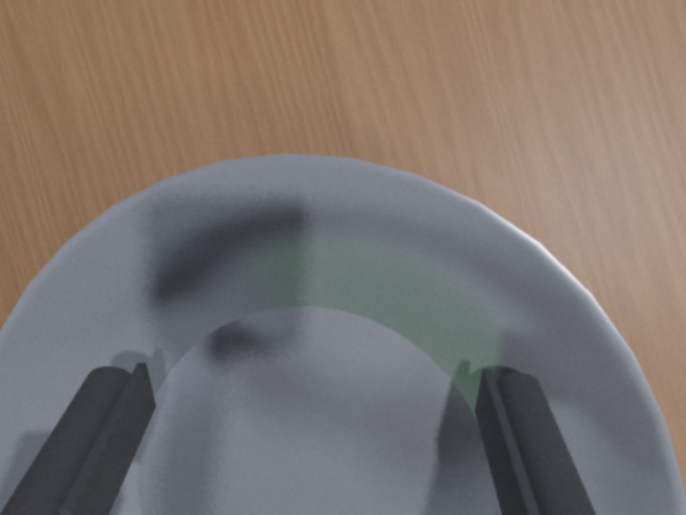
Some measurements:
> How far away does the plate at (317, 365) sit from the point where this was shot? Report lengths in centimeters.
15.3 cm.
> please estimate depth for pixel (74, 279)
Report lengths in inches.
5.8 in.
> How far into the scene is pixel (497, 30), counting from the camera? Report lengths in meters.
0.144 m.
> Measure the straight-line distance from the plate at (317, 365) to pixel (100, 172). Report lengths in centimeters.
9.3 cm.
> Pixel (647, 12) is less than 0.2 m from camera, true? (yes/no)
Yes.
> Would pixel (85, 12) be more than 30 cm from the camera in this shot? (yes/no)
No.
